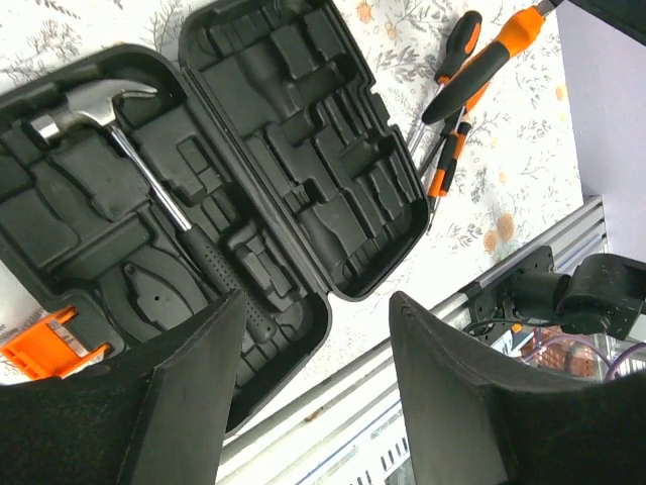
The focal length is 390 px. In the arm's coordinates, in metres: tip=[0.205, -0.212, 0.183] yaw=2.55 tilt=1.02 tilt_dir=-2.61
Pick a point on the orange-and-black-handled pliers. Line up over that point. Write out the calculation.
Orange-and-black-handled pliers: pixel (521, 29)
Going straight down, the gripper lands at: (189, 272)
Gap right in the picture ~ 0.154 m
Gap up in the picture ~ 0.151 m
Picture right, in the arm's axes = (cos(yaw), sin(yaw)) = (cos(2.55), sin(2.55)) = (-0.830, 0.558)
Picture up, in the arm's axes = (-sin(yaw), cos(yaw)) = (-0.558, -0.830)
Move = gap right * picture right + gap up * picture up = 0.154 * (-0.830, 0.558) + 0.151 * (-0.558, -0.830) = (-0.212, -0.039) m
New position = tip + move = (0.205, -0.212) + (-0.212, -0.039) = (-0.007, -0.251) m
Length of the move = sqrt((-0.212)**2 + (-0.039)**2) = 0.216 m
Lined up to begin with (within 0.02 m)? 0.216 >= 0.02, so no
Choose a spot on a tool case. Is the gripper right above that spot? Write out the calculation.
Tool case: pixel (265, 135)
Going straight down, the gripper lands at: (189, 272)
Gap right in the picture ~ 0.054 m
Gap up in the picture ~ 0.104 m
Picture right, in the arm's axes = (cos(yaw), sin(yaw)) = (cos(2.55), sin(2.55)) = (-0.830, 0.558)
Picture up, in the arm's axes = (-sin(yaw), cos(yaw)) = (-0.558, -0.830)
Move = gap right * picture right + gap up * picture up = 0.054 * (-0.830, 0.558) + 0.104 * (-0.558, -0.830) = (-0.103, -0.056) m
New position = tip + move = (0.205, -0.212) + (-0.103, -0.056) = (0.102, -0.268) m
Length of the move = sqrt((-0.103)**2 + (-0.056)**2) = 0.117 m
Lined up (within 0.02 m)? 0.117 >= 0.02, so no
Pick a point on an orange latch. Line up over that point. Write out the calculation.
Orange latch: pixel (45, 351)
Going straight down, the gripper lands at: (189, 272)
Gap right in the picture ~ -0.085 m
Gap up in the picture ~ -0.045 m
Picture right, in the arm's axes = (cos(yaw), sin(yaw)) = (cos(2.55), sin(2.55)) = (-0.830, 0.558)
Picture up, in the arm's axes = (-sin(yaw), cos(yaw)) = (-0.558, -0.830)
Move = gap right * picture right + gap up * picture up = -0.085 * (-0.830, 0.558) + (-0.045) * (-0.558, -0.830) = (0.096, -0.010) m
New position = tip + move = (0.205, -0.212) + (0.096, -0.010) = (0.301, -0.222) m
Length of the move = sqrt(0.096**2 + (-0.010)**2) = 0.097 m
Lined up to begin with (within 0.02 m)? 0.097 >= 0.02, so no
